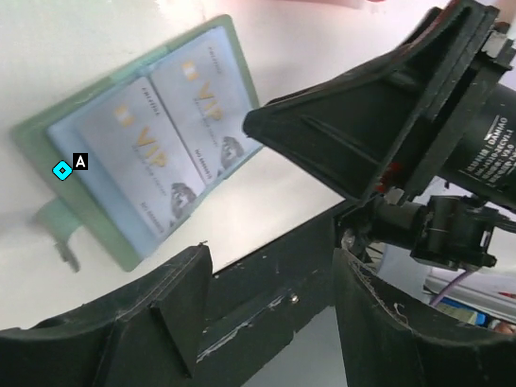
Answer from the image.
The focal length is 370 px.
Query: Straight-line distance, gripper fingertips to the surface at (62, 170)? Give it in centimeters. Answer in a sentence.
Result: The gap from the gripper tips to the surface at (62, 170) is around 13.1 cm.
